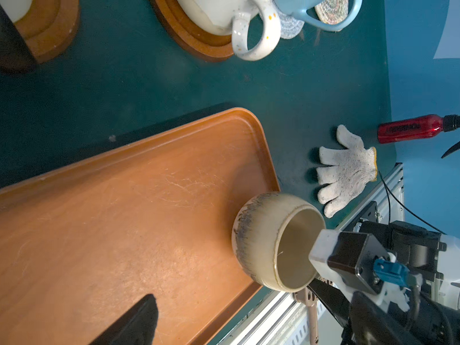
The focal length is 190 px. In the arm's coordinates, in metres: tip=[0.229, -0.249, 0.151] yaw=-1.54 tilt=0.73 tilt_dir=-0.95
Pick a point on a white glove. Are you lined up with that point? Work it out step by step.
White glove: pixel (353, 170)
Spot straight below the gripper: (172, 230)
Error right in the image: about 0.367 m
Error up in the image: about 0.058 m
Image right, in the arm's axes = (cos(yaw), sin(yaw)) = (cos(-1.54), sin(-1.54)) = (0.031, -1.000)
Image up, in the arm's axes = (-sin(yaw), cos(yaw)) = (1.000, 0.031)
Move = error right * image right + error up * image up = 0.367 * (0.031, -1.000) + 0.058 * (1.000, 0.031) = (0.069, -0.365) m
Goal = tip + move = (0.229, -0.249) + (0.069, -0.365) = (0.298, -0.614) m
Distance to move = sqrt(0.069^2 + (-0.365)^2) = 0.371 m
Lined up (within 0.02 m)? 0.371 >= 0.02, so no
